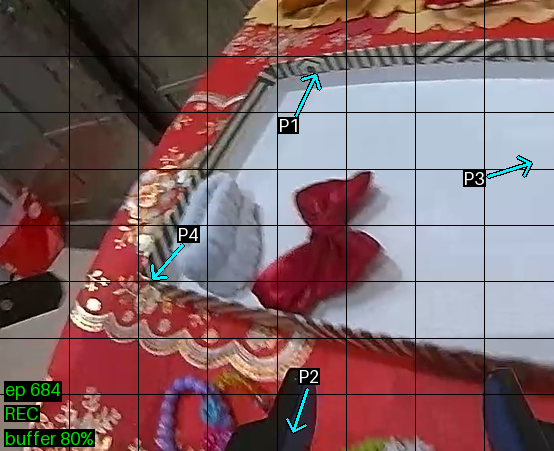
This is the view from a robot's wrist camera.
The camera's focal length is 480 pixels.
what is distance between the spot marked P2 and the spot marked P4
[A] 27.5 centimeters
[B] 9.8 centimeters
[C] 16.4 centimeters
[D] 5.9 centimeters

[A] 27.5 centimeters

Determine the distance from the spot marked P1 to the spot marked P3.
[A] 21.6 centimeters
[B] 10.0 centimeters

[A] 21.6 centimeters

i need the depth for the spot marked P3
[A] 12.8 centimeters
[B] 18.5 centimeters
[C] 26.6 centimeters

[C] 26.6 centimeters

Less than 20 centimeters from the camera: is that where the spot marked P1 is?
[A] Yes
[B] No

[B] No

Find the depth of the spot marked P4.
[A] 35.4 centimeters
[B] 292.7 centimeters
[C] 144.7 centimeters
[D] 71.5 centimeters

[A] 35.4 centimeters

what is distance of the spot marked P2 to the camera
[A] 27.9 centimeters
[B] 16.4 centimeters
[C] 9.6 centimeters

[C] 9.6 centimeters

